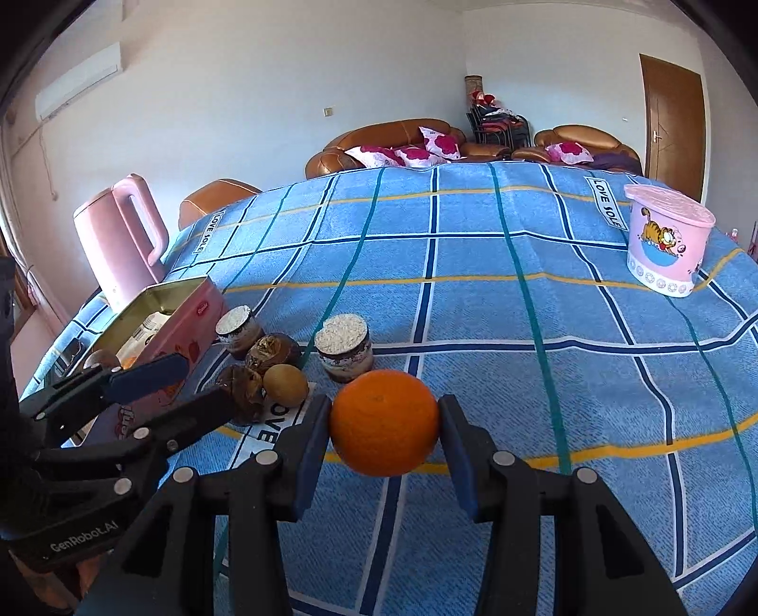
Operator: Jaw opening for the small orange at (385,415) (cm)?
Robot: Just about 4.2 cm.
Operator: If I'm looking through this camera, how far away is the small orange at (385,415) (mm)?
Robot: That's 101 mm.
